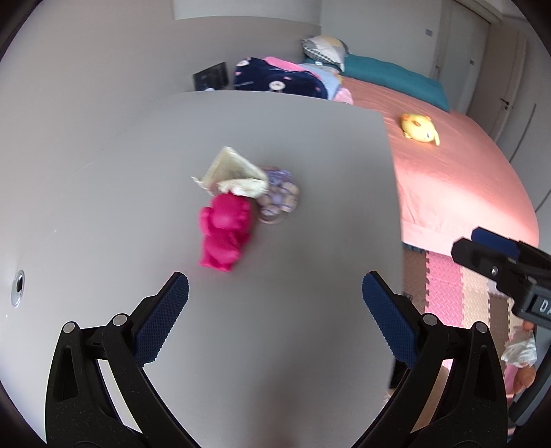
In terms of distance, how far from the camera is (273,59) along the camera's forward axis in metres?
0.583

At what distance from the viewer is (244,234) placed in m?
0.174

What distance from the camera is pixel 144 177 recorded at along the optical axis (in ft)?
0.790

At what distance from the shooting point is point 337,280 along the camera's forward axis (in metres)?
0.161

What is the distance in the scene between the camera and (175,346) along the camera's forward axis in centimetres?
12.5

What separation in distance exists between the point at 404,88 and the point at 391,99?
42.6 centimetres

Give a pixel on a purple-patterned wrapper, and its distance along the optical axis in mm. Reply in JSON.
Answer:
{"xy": [280, 195], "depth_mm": 193}

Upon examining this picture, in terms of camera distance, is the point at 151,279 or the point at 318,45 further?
the point at 318,45

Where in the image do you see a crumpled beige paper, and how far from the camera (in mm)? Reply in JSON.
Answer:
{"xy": [234, 174], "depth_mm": 151}

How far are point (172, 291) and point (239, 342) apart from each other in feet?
0.233

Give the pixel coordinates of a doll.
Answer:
(519, 355)

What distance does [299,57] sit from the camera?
1322 mm

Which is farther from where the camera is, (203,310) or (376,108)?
(376,108)

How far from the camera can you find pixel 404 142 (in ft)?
2.684

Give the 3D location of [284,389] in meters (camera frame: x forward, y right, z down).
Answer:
(0.110, 0.005, 0.114)

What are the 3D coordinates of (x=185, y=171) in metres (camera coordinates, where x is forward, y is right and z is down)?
(0.244, -0.114, -0.061)

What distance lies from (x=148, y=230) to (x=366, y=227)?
8.57 inches

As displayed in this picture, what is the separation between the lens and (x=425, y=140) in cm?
82.0

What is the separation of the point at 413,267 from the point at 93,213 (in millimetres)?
1238

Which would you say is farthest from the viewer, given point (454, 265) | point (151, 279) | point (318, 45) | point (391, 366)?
point (318, 45)
